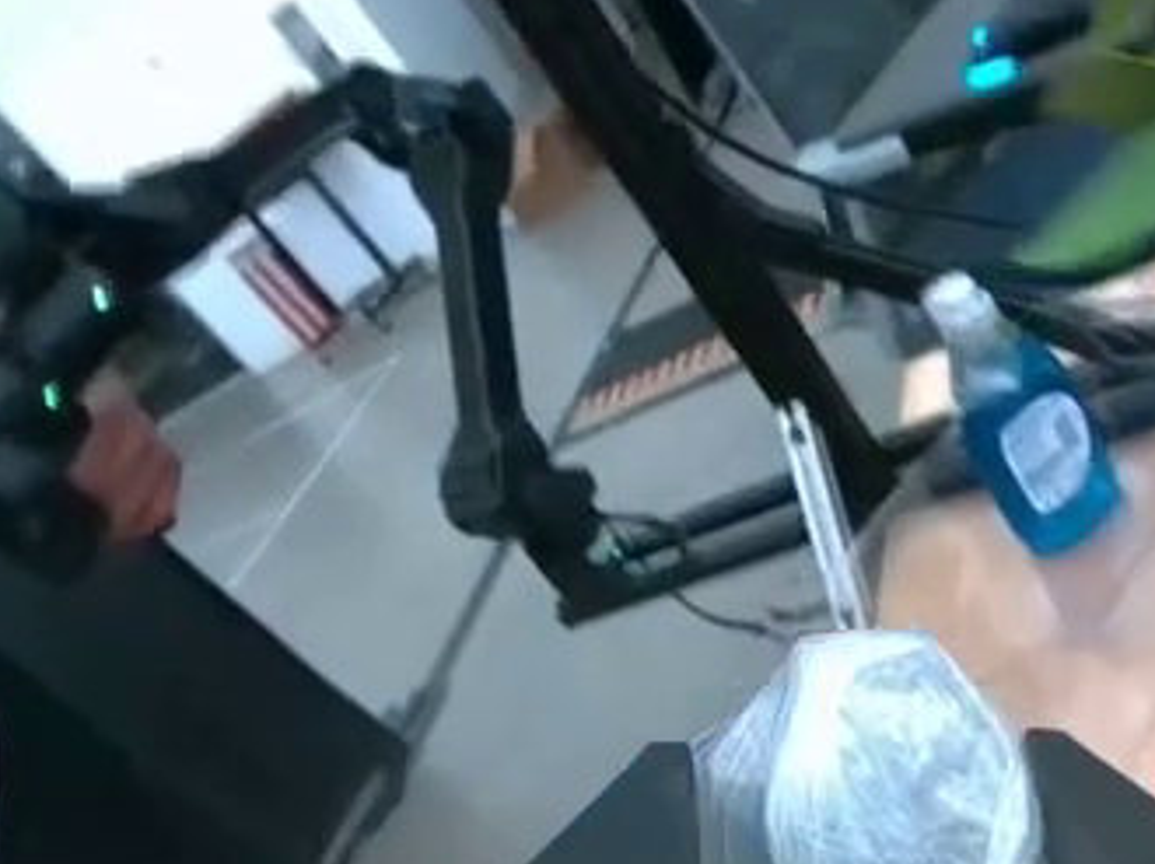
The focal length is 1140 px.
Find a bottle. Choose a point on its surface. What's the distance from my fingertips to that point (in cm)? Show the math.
Where the fingertips would meet: at (842, 786), depth ≈ 10.9 cm
Bottle: at (1034, 435), depth ≈ 60.8 cm
Forward = object depth - fingertip depth = 60.8 - 10.9 = 49.9 cm
Right of the fingertips ≈ 15.1 cm
Down from the fingertips ≈ -10.4 cm
Distance = sqrt(forward^2 + right^2 + down^2) = sqrt(49.9^2 + 15.1^2 + (-10.4)^2) = 53.2 cm
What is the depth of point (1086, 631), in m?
0.596
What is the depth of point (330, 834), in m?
2.561
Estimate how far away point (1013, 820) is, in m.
0.089
